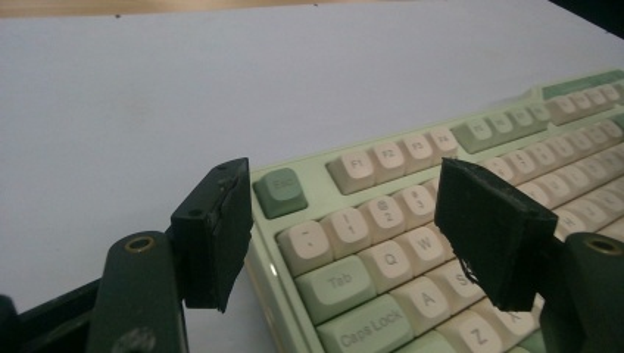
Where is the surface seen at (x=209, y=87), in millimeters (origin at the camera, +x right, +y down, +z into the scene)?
(-75, -66, 234)

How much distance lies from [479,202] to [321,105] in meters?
0.172

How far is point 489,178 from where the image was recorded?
3.34 inches

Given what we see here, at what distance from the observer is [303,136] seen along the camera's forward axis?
0.216m

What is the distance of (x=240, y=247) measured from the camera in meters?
0.088

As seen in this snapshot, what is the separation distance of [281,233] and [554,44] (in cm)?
43.7

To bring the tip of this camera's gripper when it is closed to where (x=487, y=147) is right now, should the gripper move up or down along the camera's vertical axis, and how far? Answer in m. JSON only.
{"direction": "up", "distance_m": 0.019}

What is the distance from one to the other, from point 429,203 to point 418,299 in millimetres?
45

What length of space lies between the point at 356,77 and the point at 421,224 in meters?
0.168

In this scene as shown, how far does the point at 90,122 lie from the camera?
0.195m

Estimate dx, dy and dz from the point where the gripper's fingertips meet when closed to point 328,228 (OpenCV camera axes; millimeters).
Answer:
(-3, 19, 19)

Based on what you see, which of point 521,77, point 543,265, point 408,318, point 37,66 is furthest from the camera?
point 521,77

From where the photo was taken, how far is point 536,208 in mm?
69

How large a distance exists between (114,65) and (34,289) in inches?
6.66

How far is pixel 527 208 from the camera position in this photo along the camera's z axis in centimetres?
6.9

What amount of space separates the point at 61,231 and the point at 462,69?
336 millimetres

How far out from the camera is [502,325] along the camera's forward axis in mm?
118

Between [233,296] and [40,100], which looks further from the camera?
[40,100]

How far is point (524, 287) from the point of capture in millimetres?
72

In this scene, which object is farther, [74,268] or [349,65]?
[349,65]

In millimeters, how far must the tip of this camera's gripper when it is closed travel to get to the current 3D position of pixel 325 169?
46

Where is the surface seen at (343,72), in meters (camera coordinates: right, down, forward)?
(0.027, -0.089, 0.273)

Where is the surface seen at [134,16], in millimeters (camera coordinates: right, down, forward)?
(-160, -144, 286)

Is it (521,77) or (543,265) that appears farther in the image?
(521,77)

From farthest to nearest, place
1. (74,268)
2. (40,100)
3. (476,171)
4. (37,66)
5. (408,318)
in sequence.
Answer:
(37,66) > (40,100) > (74,268) > (408,318) > (476,171)

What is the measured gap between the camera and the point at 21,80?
211mm

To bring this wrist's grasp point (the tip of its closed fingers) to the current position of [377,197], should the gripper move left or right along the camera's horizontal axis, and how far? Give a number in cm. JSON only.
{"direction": "right", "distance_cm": 2.1}
